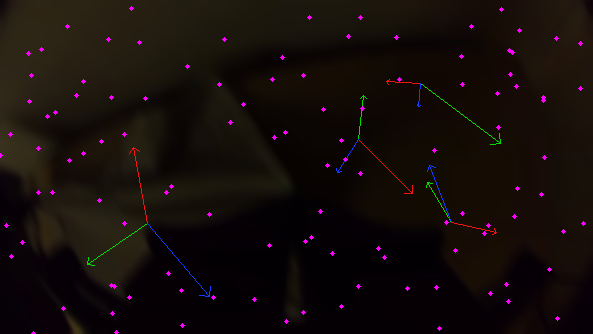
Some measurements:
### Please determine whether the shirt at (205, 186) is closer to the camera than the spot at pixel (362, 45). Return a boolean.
True

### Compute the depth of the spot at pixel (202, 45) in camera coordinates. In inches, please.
6.6 inches

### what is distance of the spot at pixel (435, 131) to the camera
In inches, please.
5.7 inches

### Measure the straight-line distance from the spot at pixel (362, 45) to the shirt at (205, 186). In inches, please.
7.7 inches

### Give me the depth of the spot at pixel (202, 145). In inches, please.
6.1 inches

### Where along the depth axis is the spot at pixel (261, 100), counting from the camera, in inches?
6.8 inches

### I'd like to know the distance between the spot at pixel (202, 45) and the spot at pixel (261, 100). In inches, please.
3.1 inches

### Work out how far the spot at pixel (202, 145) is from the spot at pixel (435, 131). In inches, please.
7.3 inches

